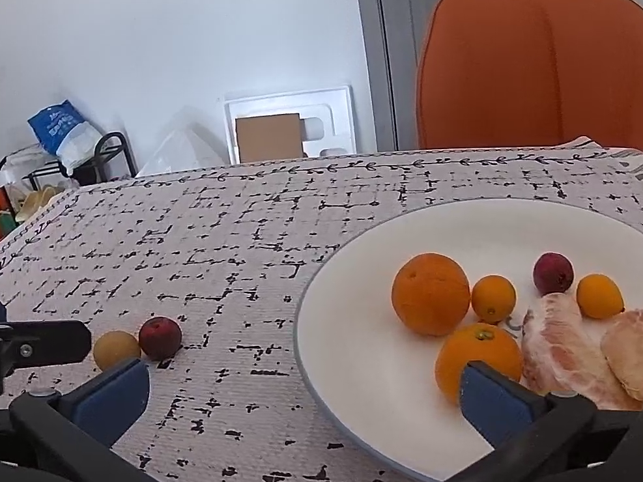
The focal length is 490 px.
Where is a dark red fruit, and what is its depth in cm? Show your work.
Position in the image: (158, 335)
Edge pixels: (151, 319), (170, 357)
Apparent span = sqrt((170 - 151)^2 + (357 - 319)^2) = 42 px
True span: about 2.5 cm
Depth = focal length * true span / apparent span = 490 * 2.5 / 42 = 29.2 cm
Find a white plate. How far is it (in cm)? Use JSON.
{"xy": [365, 367], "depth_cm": 22.4}
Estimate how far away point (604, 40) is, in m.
0.605
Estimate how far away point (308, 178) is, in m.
0.462
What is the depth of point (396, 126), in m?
1.667
